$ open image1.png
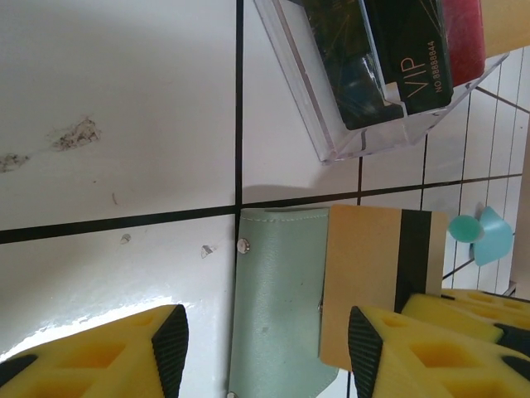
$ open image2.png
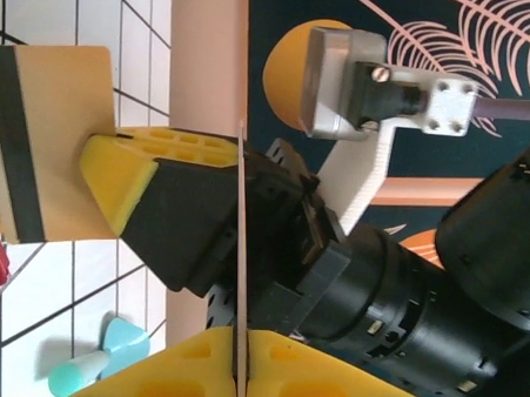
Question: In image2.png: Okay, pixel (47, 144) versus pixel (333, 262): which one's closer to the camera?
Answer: pixel (333, 262)

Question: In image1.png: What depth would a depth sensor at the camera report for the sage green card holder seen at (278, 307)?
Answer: 15.8 centimetres

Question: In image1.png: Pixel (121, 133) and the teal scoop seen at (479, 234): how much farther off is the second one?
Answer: 18.1 centimetres

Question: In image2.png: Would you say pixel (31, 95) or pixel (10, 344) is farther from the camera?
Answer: pixel (10, 344)

